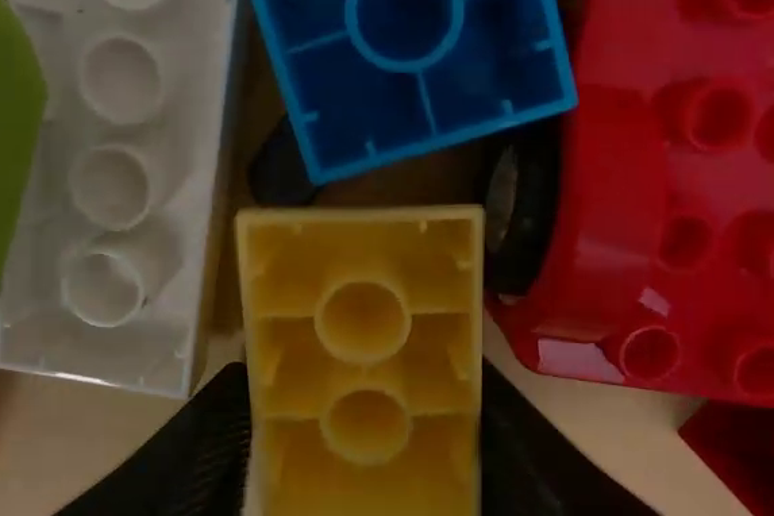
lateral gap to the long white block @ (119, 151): Left by 3.6 centimetres.
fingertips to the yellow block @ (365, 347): Right by 0.1 centimetres; up by 2.4 centimetres; back by 1.6 centimetres.
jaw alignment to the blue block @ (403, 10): Right by 0.6 centimetres; up by 6.5 centimetres.
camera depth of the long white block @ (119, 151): 7.9 centimetres.
